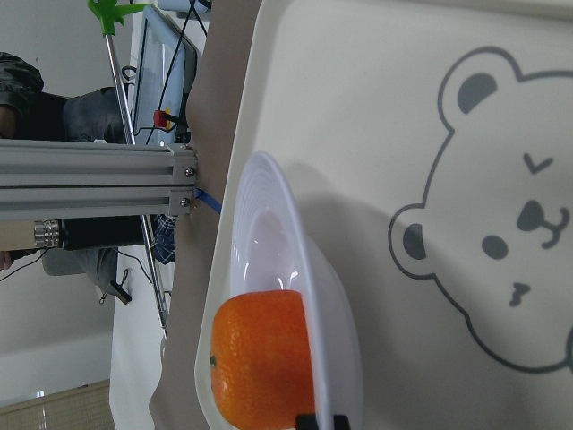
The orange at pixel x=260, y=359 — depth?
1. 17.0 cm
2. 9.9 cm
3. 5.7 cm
1
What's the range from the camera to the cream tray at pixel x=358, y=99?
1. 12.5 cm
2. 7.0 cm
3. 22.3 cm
3
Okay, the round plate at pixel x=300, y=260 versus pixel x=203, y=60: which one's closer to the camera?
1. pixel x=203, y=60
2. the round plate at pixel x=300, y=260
2
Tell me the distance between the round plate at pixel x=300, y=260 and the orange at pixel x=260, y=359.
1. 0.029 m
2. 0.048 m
2
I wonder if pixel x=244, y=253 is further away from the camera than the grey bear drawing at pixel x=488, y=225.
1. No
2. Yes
2
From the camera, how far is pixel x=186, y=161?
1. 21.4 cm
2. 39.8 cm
2
